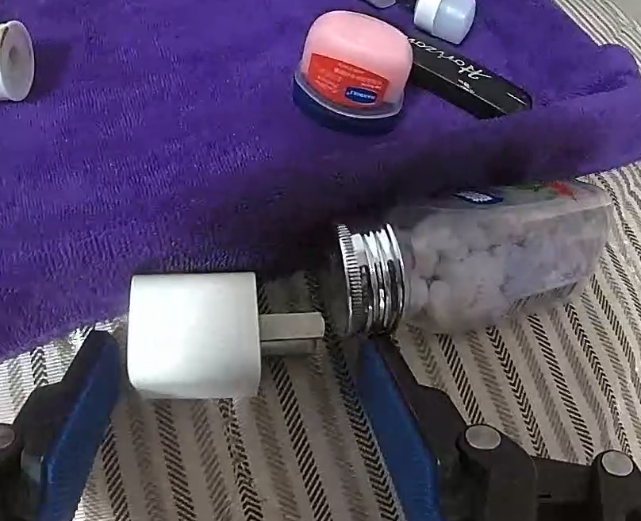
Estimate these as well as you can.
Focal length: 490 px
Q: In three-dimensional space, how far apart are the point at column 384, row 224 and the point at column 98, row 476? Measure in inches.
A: around 3.7 in
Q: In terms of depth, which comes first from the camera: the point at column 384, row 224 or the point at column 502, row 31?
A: the point at column 384, row 224
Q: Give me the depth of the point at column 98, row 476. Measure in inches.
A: around 4.1 in
